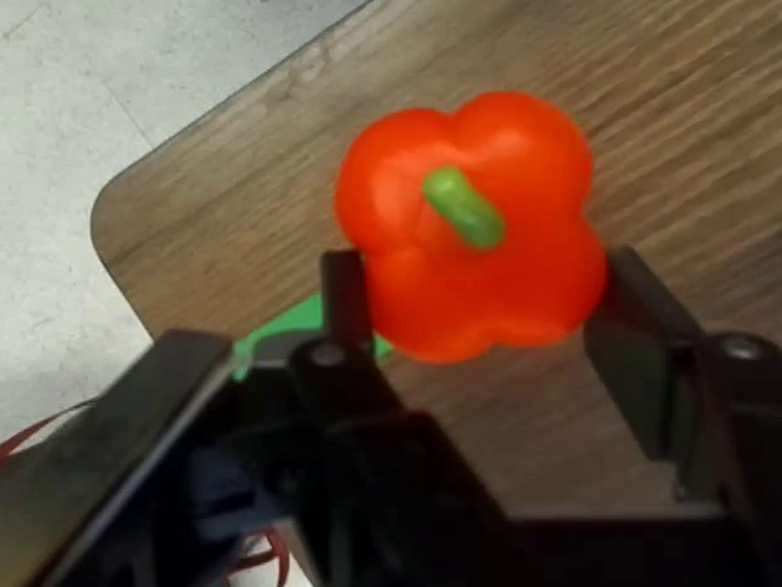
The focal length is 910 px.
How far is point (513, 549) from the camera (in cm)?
8.0
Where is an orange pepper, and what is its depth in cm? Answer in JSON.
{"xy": [488, 267], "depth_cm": 15.0}
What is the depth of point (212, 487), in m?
0.115
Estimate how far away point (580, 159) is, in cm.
15.4
